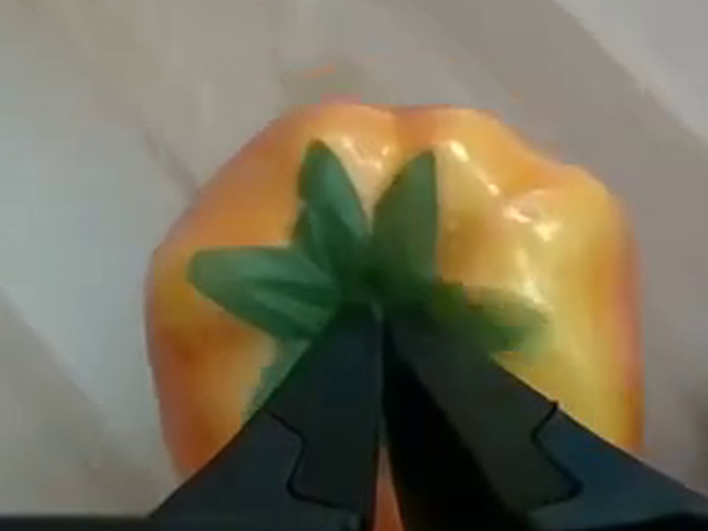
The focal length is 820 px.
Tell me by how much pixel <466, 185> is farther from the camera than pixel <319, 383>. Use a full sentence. The distance from the camera to pixel <466, 185> minus the distance to pixel <319, 383> comes out to 3.5 cm.
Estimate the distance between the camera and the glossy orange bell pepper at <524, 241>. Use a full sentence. The distance between the lens and the glossy orange bell pepper at <524, 241> is 11.4 cm.
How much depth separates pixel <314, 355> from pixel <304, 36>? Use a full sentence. The difference in camera distance, pixel <304, 36> minus pixel <314, 355>, is 9.4 cm.
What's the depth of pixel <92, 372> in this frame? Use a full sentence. The camera sees pixel <92, 372> at a depth of 17.5 cm.
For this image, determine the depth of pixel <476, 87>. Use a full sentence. The camera is separated from pixel <476, 87> by 18.1 cm.
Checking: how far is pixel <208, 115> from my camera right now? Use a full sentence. Looking through the camera, pixel <208, 115> is about 18.2 cm away.
